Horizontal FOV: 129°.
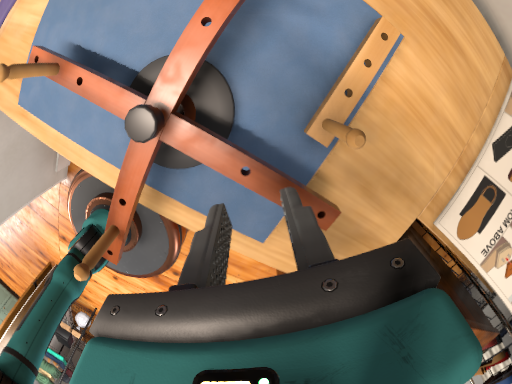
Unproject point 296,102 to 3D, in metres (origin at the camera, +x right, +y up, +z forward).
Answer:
(0.052, 0.114, 0.272)

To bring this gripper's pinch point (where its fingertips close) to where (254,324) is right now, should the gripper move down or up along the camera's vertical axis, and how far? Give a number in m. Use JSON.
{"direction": "down", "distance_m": 0.022}

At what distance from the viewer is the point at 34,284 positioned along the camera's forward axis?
1.254 m

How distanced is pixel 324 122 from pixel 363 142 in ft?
0.285

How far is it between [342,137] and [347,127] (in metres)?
0.011

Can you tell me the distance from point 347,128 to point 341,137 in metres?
0.011

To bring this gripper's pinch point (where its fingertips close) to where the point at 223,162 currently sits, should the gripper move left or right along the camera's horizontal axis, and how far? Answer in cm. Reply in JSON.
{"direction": "left", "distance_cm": 3.2}

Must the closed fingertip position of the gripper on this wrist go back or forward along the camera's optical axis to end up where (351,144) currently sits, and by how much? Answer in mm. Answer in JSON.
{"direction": "forward", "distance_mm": 34}

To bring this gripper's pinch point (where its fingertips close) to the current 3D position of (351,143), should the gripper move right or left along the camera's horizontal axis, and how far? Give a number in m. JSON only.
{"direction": "right", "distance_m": 0.085}

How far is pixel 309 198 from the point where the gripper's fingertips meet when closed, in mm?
108

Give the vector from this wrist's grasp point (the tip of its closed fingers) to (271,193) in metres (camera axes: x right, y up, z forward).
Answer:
(0.017, 0.010, 0.087)

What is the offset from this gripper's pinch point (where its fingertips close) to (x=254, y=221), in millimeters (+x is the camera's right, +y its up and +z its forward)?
(-2, -34, 194)

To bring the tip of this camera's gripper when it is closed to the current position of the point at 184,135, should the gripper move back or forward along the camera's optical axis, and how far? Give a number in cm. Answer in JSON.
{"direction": "forward", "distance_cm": 6.0}

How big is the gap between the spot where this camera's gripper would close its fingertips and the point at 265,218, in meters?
0.194

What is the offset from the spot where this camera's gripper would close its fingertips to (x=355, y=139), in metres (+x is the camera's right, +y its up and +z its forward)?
(0.087, 0.057, 0.029)

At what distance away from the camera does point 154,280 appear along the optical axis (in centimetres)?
155.8

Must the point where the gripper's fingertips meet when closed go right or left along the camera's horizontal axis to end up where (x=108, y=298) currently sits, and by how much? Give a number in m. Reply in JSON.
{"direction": "left", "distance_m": 0.056}

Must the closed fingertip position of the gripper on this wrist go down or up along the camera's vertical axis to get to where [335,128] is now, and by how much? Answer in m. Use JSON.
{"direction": "up", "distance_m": 0.078}

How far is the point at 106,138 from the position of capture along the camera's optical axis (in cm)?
28.5

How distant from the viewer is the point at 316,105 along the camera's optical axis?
0.273 meters
